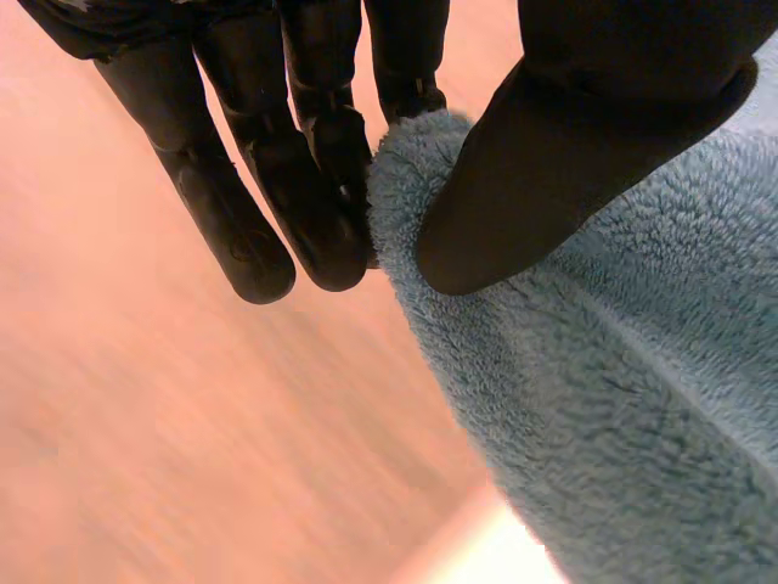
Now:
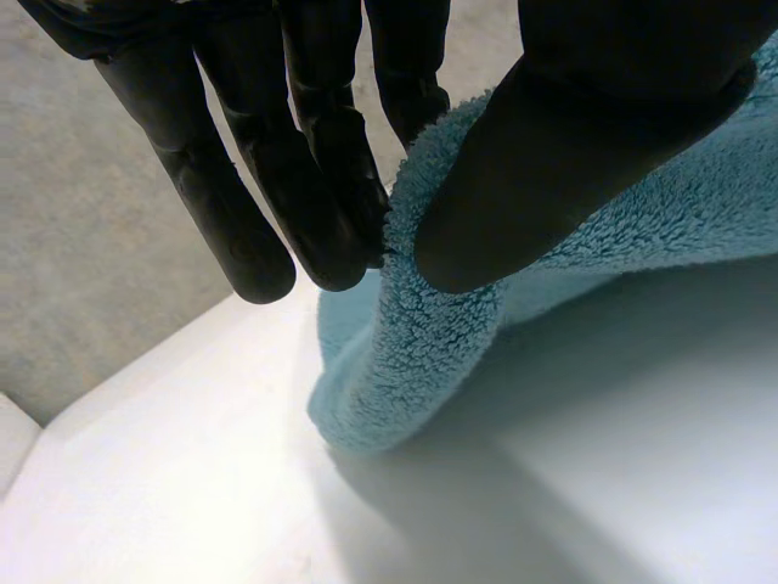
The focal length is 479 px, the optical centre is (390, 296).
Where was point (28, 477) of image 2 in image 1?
out of view
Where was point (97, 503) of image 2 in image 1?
out of view
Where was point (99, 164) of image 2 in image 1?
[64, 527]
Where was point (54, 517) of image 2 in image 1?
out of view
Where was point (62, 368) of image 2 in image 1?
out of view
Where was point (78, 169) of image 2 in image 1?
[34, 540]
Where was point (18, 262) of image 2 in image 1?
out of view
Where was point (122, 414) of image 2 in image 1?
out of view
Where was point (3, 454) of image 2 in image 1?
out of view
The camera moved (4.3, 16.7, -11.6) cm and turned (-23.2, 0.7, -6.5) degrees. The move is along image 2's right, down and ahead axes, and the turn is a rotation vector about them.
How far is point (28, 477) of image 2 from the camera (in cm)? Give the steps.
Match in image 1: out of view, so can't triangulate
Depth ≈ 53.5 cm
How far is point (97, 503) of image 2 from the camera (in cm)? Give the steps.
Match in image 1: out of view, so can't triangulate
Depth ≈ 39.7 cm
